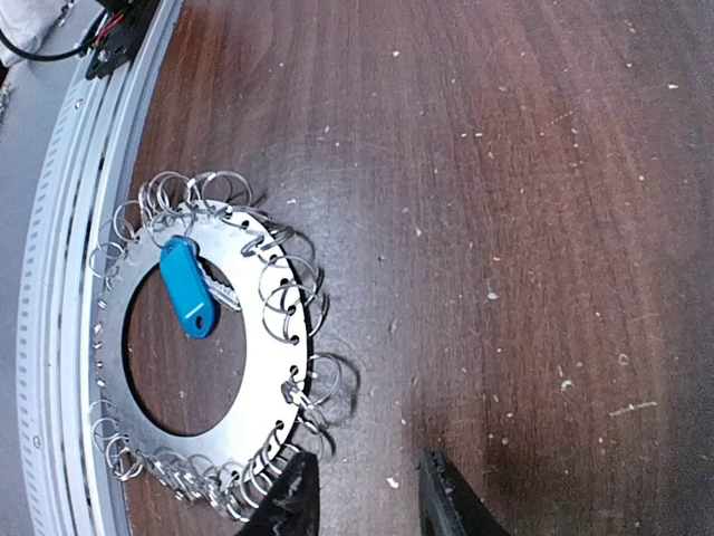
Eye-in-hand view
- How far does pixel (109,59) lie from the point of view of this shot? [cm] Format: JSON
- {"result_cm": 23.4}
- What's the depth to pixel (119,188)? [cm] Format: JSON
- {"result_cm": 20.3}
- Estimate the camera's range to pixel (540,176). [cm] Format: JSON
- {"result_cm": 12.4}
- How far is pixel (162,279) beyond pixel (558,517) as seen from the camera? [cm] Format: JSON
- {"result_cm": 7.4}
